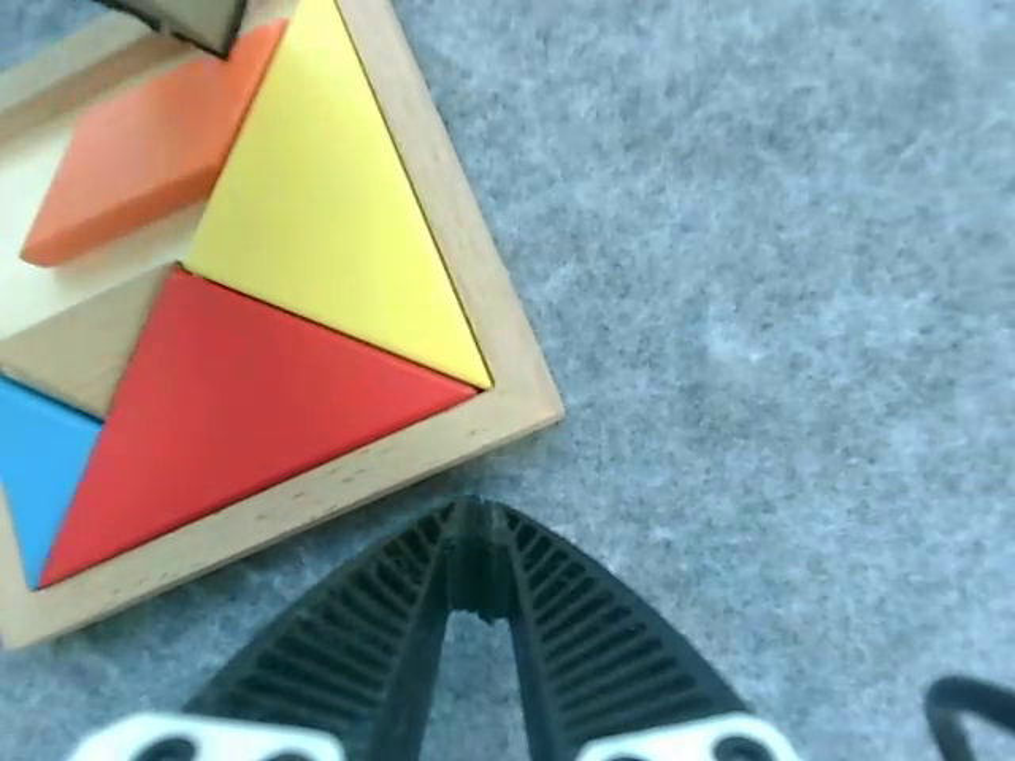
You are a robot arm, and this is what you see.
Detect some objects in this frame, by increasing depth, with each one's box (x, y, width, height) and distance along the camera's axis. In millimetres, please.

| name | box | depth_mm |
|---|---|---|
| wooden puzzle tray | [0, 0, 563, 648] | 137 |
| red triangle block | [43, 271, 433, 314] | 138 |
| yellow triangle block | [186, 0, 306, 388] | 141 |
| blue triangle block | [0, 377, 102, 213] | 143 |
| orange parallelogram block | [21, 21, 264, 245] | 147 |

